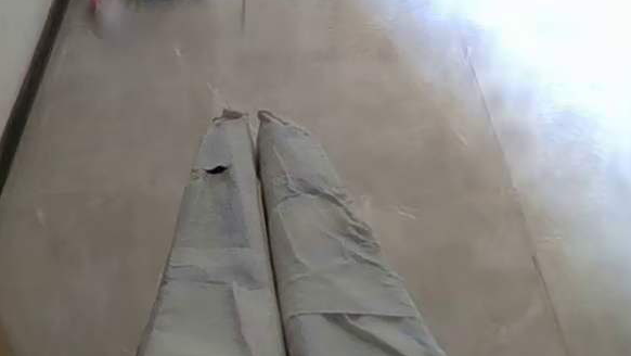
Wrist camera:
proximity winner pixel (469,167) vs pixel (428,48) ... pixel (469,167)
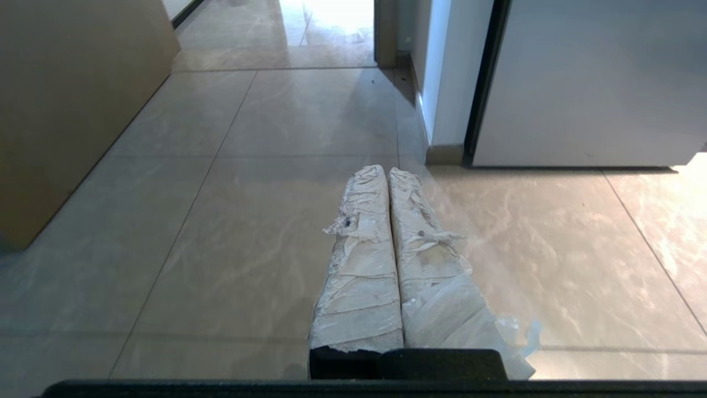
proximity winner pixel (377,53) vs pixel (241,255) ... pixel (241,255)
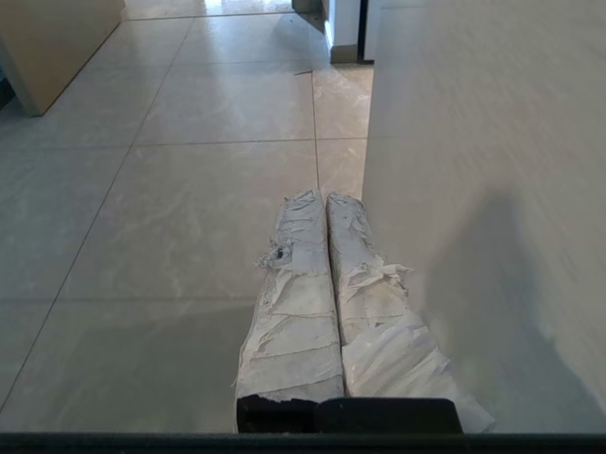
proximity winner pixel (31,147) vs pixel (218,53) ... pixel (31,147)
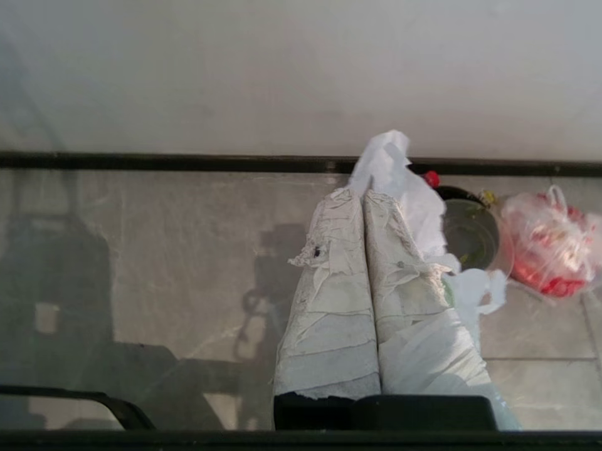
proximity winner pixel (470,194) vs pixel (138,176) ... pixel (470,194)
